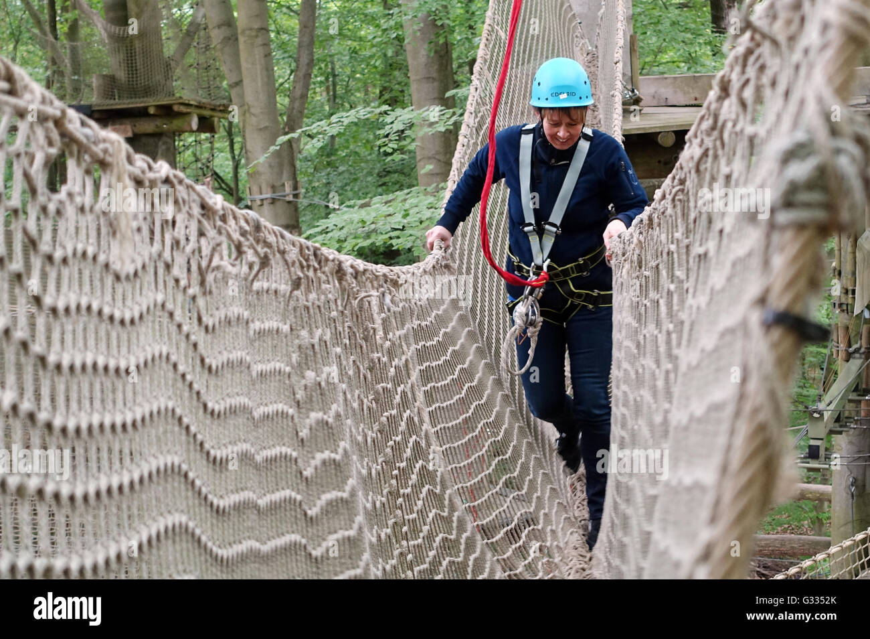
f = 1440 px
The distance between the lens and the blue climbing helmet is 16.0 ft.
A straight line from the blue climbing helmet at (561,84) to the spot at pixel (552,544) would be 5.2 ft long.
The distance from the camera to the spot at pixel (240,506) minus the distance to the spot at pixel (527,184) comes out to -4.8 ft.
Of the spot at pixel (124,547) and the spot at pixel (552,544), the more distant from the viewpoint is the spot at pixel (552,544).
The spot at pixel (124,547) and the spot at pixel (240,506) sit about 1.4 ft from each other.
